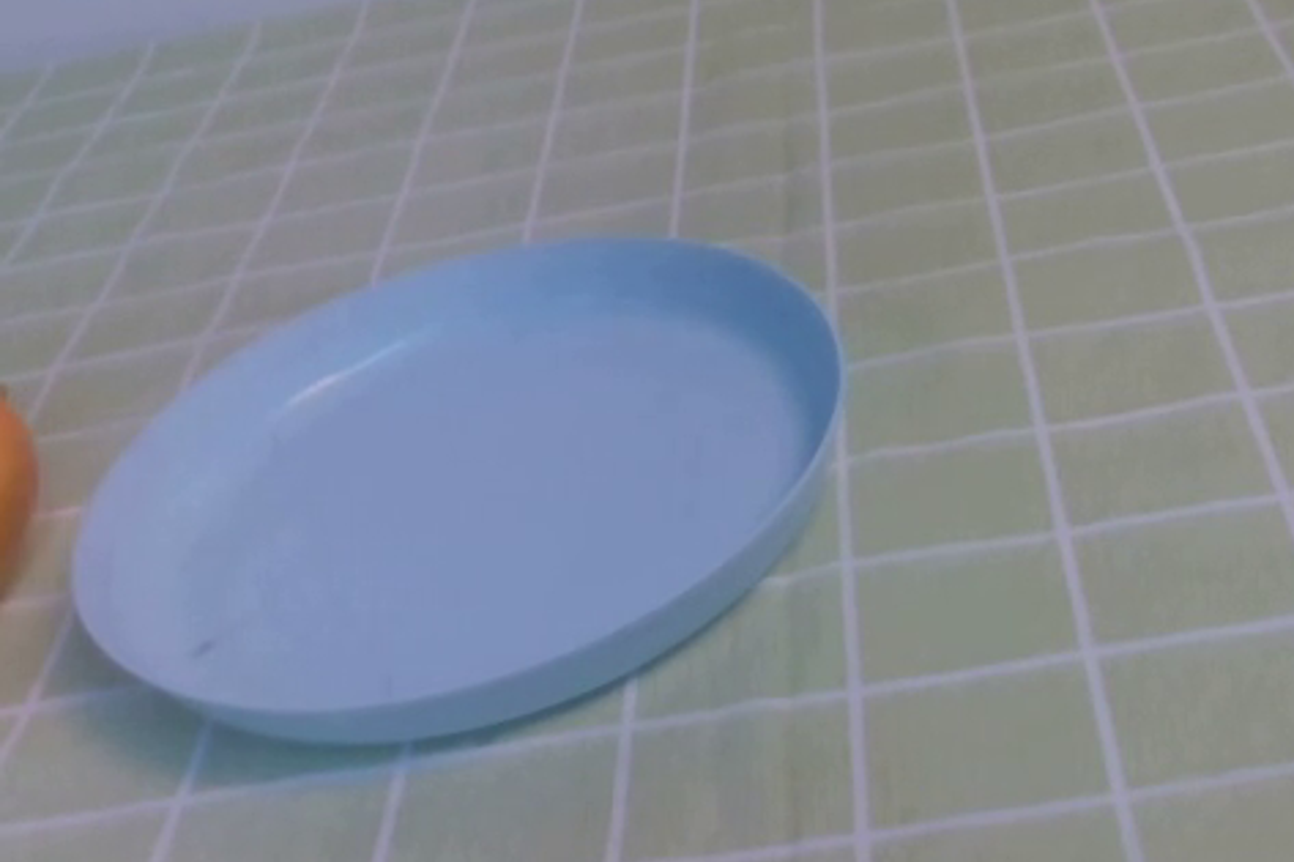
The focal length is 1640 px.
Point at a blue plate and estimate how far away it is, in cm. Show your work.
Pixel: (466, 488)
Endpoints: (80, 619), (841, 377)
Size in the image = sqrt((841 - 80)^2 + (619 - 377)^2) = 799 px
Actual size: about 18.0 cm
Depth = focal length * actual size / size in the image = 1640 * 18.0 / 799 = 36.9 cm
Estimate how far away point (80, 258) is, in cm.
53.0
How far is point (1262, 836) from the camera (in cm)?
29.2
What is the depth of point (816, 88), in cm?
54.8
